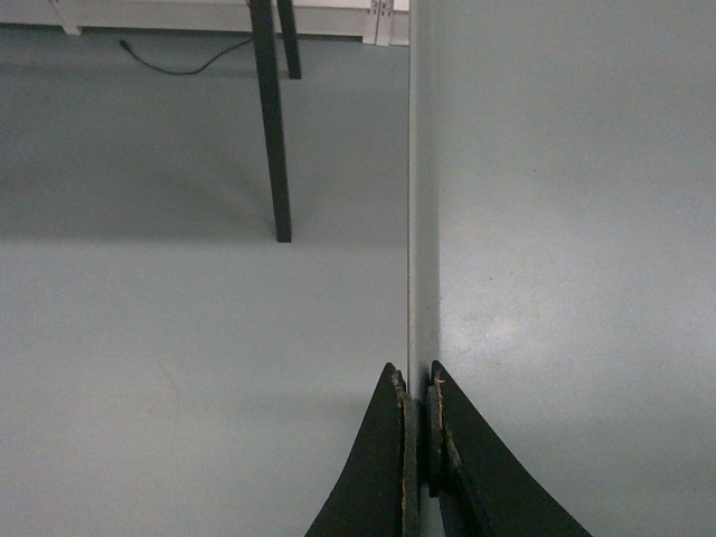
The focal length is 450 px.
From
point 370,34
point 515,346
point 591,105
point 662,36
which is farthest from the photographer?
point 370,34

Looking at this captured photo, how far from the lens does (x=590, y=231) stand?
0.12m

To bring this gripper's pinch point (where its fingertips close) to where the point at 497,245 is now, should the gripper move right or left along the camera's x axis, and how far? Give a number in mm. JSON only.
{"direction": "right", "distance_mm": 24}

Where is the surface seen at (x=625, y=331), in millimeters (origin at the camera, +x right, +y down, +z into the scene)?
(63, 13, 111)

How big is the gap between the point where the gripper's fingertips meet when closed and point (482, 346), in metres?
0.02

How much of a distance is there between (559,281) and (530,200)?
0.02m

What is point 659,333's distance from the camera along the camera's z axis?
116 millimetres

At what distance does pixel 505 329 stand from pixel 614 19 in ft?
0.40

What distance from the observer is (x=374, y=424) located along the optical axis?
7.6cm

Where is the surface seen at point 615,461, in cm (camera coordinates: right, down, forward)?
(5.5, 4.1, 10.1)

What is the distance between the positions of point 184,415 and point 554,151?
940 mm

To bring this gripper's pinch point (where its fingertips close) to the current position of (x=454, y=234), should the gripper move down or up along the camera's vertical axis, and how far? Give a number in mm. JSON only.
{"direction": "up", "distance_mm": 35}

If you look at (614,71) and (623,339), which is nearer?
(623,339)

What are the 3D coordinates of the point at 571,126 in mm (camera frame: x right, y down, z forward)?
(58, -43, 129)

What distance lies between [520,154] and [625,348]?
5.8 centimetres

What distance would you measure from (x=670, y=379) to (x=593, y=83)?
3.43 inches

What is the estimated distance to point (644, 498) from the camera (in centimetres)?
9.9

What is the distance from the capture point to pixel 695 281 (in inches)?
5.03

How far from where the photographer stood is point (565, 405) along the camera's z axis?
103 mm

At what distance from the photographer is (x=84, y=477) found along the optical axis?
2.790 feet

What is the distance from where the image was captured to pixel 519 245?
116mm

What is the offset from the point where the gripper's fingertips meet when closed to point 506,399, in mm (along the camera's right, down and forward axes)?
(23, 6, 4)

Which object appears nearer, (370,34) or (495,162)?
(495,162)

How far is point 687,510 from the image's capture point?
10.4 cm

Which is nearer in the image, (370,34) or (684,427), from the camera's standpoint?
(684,427)

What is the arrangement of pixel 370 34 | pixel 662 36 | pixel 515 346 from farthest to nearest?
1. pixel 370 34
2. pixel 662 36
3. pixel 515 346
